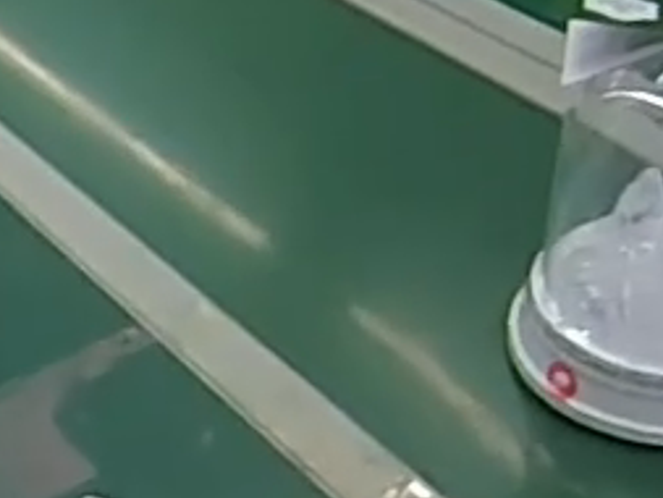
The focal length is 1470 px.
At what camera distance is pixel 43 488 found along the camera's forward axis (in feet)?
2.379

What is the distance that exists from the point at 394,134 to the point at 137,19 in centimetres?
56.0

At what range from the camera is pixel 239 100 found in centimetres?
210.9

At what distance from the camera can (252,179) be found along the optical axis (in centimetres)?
218.6

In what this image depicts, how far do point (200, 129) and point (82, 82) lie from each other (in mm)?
246

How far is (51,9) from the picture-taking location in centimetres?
232.7

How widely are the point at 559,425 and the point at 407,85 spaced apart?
0.969 meters

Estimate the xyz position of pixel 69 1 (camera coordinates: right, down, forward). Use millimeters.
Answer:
(-411, -389, 2282)

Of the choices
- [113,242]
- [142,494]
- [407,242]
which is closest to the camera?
[142,494]

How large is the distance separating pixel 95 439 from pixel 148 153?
147.3cm

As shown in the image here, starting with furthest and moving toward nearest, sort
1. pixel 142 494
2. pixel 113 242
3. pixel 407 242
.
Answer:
pixel 407 242
pixel 113 242
pixel 142 494

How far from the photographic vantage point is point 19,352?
80.9cm

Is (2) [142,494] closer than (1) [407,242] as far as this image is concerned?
Yes

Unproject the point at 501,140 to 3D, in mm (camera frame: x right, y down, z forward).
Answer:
(181, -116, 1595)

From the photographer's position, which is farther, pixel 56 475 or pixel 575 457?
pixel 575 457

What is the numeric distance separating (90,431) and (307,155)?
129.7cm

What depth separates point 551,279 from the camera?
79.2cm

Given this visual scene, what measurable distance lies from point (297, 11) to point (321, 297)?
0.468m

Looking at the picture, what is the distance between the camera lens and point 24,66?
2.330m

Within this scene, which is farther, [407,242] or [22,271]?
[407,242]

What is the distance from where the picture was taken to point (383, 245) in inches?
77.16

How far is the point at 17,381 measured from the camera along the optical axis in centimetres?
79.1

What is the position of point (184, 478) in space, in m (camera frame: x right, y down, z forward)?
(-0.073, 0.114, 0.726)
